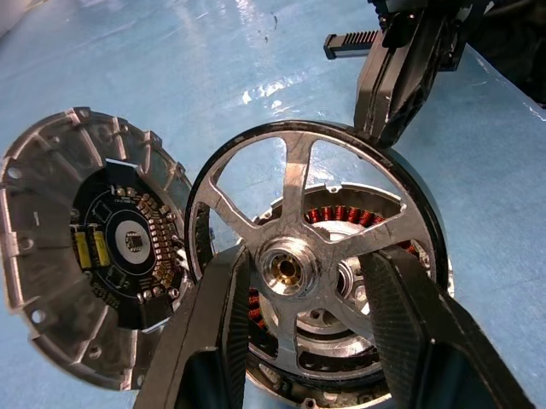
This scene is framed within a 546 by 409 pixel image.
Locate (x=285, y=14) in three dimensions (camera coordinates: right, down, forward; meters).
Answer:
(0.013, -0.217, 0.370)

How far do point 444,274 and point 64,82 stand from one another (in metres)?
0.504

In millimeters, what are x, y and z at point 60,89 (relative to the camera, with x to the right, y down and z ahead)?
(-274, -152, 423)

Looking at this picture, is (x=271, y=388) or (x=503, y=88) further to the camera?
(x=503, y=88)

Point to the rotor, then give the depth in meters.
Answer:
(290,268), 0.101 meters

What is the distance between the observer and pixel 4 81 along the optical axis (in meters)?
0.484

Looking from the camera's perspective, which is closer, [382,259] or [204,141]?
[382,259]

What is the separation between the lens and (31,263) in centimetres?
9.1

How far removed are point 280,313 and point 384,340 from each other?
0.037 metres

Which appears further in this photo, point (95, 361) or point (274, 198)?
point (274, 198)

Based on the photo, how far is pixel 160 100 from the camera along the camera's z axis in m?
0.343

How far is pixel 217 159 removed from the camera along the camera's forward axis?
0.365 ft

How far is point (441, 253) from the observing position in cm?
8.7

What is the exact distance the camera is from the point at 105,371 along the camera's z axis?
0.324ft

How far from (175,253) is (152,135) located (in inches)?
1.98

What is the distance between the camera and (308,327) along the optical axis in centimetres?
12.2

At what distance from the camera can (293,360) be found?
0.115m

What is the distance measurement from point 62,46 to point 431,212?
1.967 ft
